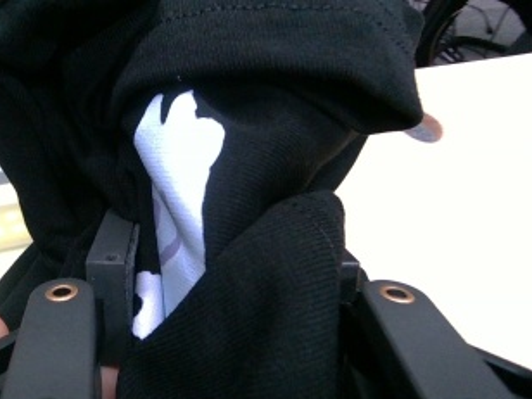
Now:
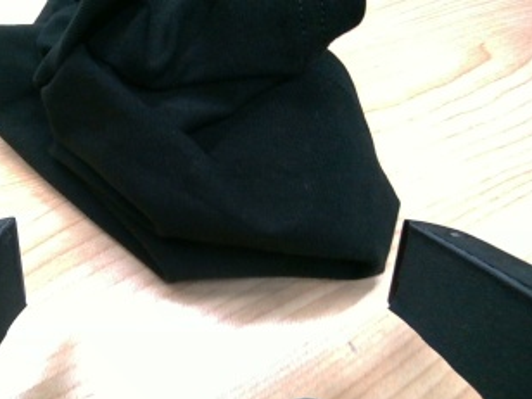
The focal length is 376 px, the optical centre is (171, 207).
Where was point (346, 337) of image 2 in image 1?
out of view
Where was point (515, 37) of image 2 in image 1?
out of view
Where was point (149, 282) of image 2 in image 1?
out of view
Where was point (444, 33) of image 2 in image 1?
out of view
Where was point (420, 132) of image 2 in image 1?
out of view
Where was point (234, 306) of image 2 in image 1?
out of view
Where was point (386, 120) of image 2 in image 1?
out of view
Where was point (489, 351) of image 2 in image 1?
on the gripper
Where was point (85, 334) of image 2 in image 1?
out of view
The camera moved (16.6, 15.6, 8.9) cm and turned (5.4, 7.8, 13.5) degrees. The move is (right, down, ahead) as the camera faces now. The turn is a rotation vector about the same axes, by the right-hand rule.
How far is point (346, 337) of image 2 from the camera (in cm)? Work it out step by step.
Match in image 1: out of view, so can't triangulate
Depth by eye ≈ 11.5 cm
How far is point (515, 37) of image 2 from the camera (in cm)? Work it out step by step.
Match in image 1: out of view, so can't triangulate
Depth by eye ≈ 23.1 cm
